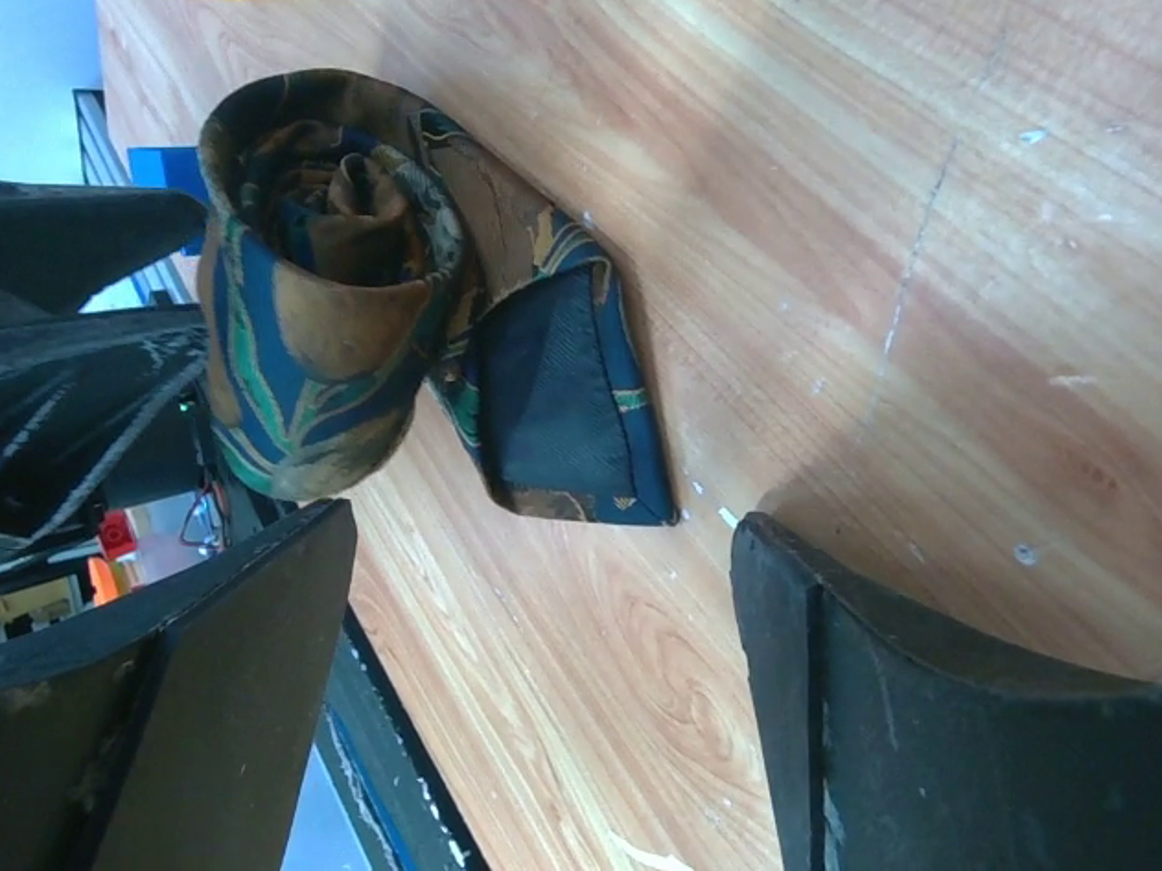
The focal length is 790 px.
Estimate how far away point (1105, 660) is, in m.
0.106
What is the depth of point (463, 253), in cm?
18.2
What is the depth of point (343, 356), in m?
0.163
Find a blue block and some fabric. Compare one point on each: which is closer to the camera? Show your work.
Blue block: at (162, 166), depth ≈ 31.5 cm
Fabric: at (402, 290), depth ≈ 16.1 cm
Comparison: 16.1 < 31.5
Closer: fabric
